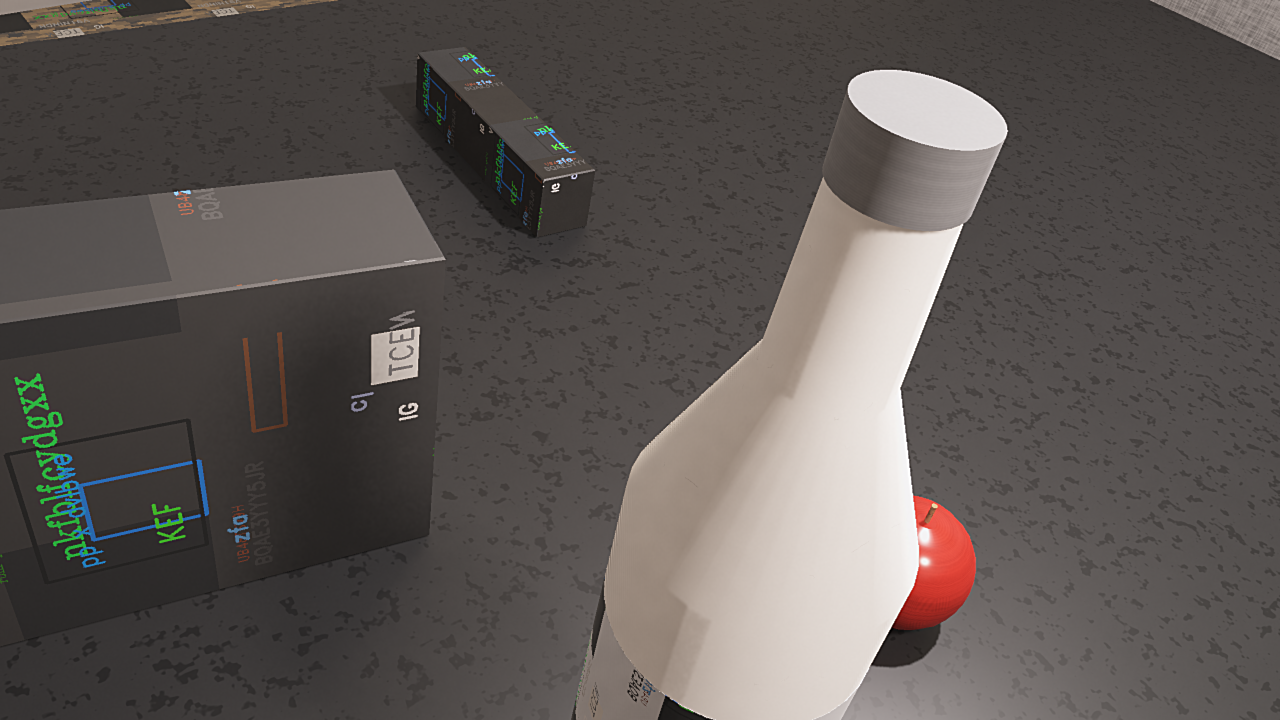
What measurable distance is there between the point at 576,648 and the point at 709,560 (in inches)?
8.87

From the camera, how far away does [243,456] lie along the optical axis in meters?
0.396

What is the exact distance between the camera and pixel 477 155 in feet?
2.314

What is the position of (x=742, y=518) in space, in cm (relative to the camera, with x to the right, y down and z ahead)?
(2.3, 3.5, 23.3)

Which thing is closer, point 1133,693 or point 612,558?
point 612,558

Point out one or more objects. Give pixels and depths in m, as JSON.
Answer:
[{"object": "bottle", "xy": [797, 446], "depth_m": 0.226}]

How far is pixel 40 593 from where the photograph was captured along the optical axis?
0.395 m

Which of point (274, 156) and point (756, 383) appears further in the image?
point (274, 156)

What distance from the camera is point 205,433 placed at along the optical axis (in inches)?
14.98

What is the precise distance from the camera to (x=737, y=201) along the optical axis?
74.3cm

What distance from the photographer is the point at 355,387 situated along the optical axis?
1.308 ft

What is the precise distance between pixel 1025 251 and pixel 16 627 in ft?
2.139

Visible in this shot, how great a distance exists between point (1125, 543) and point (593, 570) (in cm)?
28.3

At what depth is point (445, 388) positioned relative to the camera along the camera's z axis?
1.809ft

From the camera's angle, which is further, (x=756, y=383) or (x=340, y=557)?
(x=340, y=557)

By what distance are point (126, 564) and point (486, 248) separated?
0.305m

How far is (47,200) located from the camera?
0.614 metres

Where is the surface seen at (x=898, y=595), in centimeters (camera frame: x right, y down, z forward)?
(6.1, 5.6, 25.0)
